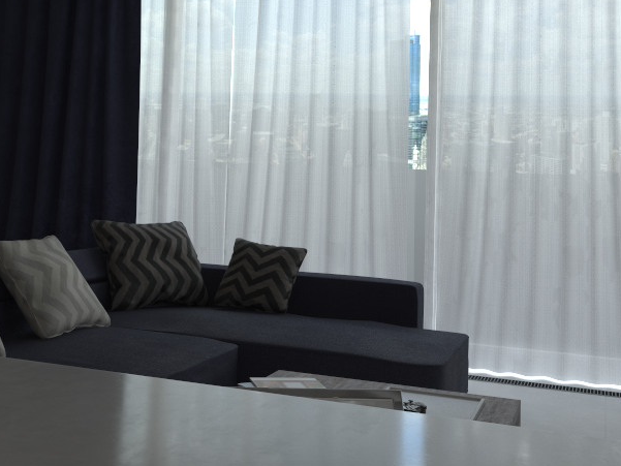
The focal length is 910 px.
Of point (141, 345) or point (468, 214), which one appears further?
point (468, 214)

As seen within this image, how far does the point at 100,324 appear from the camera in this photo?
4.03 m

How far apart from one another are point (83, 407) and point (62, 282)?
2942 millimetres

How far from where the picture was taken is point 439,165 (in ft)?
16.9

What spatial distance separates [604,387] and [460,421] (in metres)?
4.20

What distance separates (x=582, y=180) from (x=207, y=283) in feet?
6.78

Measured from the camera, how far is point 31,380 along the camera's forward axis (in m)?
1.08

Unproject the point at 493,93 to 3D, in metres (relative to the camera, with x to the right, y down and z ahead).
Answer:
(1.00, -0.76, 5.04)

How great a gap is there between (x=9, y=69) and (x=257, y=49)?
5.84ft

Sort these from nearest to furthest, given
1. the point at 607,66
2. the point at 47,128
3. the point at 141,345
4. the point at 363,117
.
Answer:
the point at 141,345 → the point at 607,66 → the point at 363,117 → the point at 47,128

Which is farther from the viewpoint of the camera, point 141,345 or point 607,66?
point 607,66

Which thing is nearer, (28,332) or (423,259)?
(28,332)

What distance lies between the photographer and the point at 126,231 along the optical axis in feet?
15.3

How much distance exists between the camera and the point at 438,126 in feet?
17.3

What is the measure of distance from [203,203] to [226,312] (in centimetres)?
128

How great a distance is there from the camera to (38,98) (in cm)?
594

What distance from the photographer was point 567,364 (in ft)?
16.4

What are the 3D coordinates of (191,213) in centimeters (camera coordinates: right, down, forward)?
(-74, -12, 571)

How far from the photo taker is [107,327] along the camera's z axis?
4.08m

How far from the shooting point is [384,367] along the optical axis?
3.83 meters

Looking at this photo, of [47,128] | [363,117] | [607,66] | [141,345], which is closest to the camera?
[141,345]

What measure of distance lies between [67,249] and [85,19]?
4.94 ft

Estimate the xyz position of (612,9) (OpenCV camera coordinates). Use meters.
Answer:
(1.58, -1.17, 4.80)
